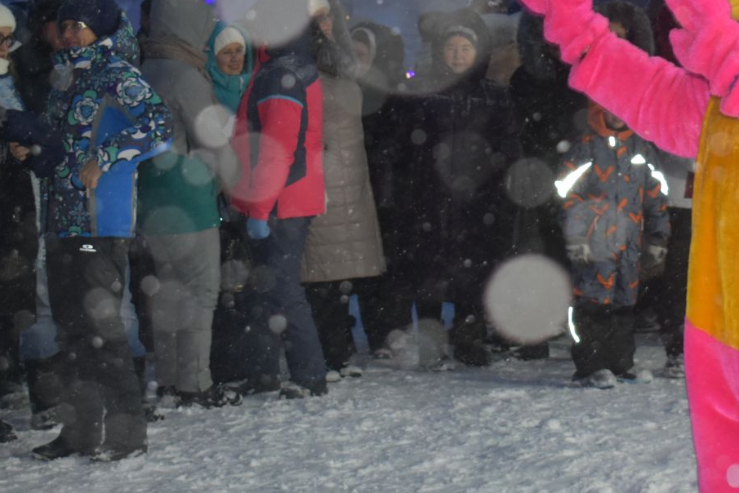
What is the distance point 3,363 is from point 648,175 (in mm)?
3259

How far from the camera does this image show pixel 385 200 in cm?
741

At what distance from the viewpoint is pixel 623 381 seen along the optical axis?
250 inches

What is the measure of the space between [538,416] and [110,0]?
99.5 inches

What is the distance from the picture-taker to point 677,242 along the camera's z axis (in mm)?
6650

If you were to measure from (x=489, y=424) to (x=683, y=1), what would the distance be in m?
3.55

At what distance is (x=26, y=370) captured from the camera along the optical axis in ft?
20.6

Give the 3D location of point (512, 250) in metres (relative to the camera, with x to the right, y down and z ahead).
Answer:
(0.80, 0.02, 6.97)

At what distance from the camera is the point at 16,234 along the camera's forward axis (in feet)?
17.6

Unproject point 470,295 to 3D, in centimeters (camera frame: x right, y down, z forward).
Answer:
(59, 29, 723)

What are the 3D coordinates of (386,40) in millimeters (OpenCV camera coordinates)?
(103, -1228, 7375)

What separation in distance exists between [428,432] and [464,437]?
205mm

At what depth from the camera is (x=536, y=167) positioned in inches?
261

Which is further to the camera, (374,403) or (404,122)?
(404,122)

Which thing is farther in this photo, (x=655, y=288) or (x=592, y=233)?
(x=655, y=288)

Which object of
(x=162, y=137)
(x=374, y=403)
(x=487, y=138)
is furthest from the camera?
(x=487, y=138)

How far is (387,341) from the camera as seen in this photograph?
772 centimetres

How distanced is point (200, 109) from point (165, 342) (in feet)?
3.71

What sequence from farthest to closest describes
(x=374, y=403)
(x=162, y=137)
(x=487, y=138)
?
(x=487, y=138) > (x=374, y=403) > (x=162, y=137)

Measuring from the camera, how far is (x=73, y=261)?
495cm

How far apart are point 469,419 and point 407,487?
3.69 feet

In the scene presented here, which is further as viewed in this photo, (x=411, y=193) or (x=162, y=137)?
(x=411, y=193)

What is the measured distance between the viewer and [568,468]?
4.56m
